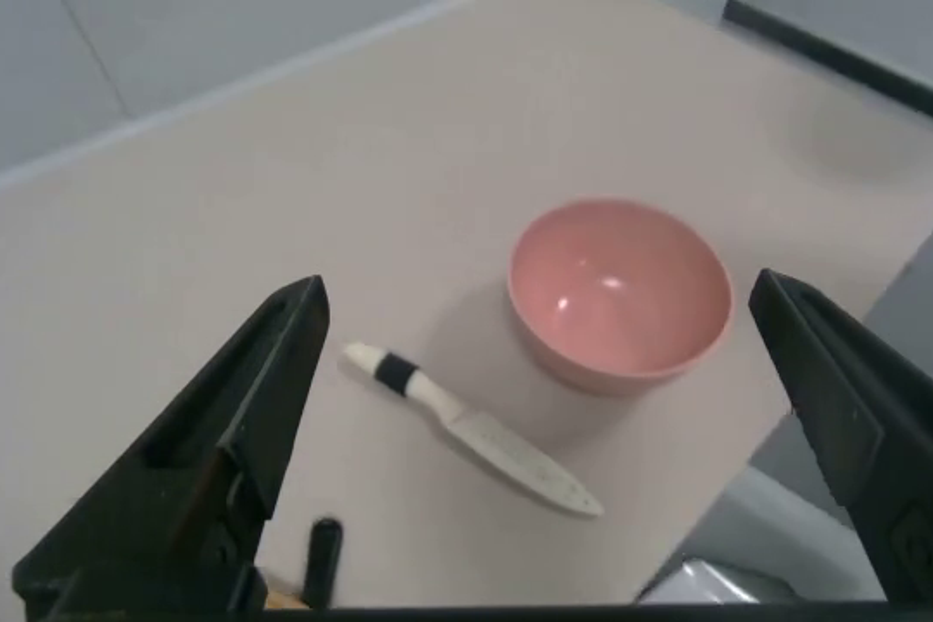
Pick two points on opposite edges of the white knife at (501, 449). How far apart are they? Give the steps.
Physical span ≈ 20.2 cm
Endpoints: (352, 343), (594, 515)
Span in the image = √((594 - 352)² + (515 - 343)²) = 297 px
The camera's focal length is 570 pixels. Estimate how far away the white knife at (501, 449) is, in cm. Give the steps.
Distance from the camera = focal length · physical span / span in the image = 570 · 20.2 / 297 = 38.8 cm
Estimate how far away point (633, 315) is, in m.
0.433
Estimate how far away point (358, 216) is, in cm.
50.5
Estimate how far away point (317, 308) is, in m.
0.121
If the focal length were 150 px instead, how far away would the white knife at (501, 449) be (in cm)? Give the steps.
Distance from the camera = focal length · physical span / span in the image = 150 · 20.2 / 297 = 10.2 cm
